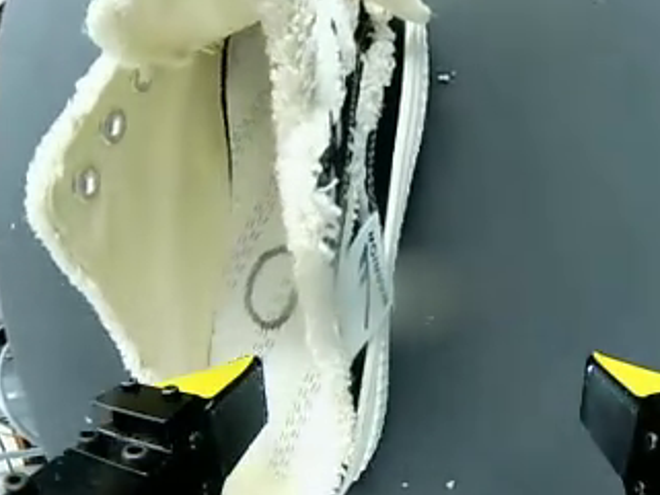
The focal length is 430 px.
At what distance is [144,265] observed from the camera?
13.0 cm

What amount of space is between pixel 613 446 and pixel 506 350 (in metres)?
0.086

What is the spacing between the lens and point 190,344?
6.11 inches

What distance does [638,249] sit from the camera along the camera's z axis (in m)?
0.155

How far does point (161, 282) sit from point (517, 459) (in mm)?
158

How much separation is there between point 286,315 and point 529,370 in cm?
10.2

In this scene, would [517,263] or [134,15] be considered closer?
[134,15]

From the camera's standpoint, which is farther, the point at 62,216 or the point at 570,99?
the point at 570,99

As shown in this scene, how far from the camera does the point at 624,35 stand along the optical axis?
0.528 ft

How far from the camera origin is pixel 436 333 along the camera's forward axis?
171 mm

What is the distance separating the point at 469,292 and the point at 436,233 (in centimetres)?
2.8

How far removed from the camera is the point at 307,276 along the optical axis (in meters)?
0.089

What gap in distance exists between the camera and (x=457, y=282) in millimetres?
171

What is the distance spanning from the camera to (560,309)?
16.2cm

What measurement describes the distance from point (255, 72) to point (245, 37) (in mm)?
20

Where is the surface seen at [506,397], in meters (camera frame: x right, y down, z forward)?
(0.071, 0.065, 0.164)

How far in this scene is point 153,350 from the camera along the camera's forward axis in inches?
5.19

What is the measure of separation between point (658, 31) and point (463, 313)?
18.1 cm

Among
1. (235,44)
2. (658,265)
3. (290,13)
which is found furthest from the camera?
(235,44)

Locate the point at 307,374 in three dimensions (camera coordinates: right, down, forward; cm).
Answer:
(-1.0, 5.0, 16.7)

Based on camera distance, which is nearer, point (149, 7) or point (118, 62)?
point (149, 7)

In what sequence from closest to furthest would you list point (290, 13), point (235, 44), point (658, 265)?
point (290, 13)
point (658, 265)
point (235, 44)

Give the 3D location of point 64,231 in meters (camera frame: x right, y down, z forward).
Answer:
(-0.070, -0.003, 0.097)
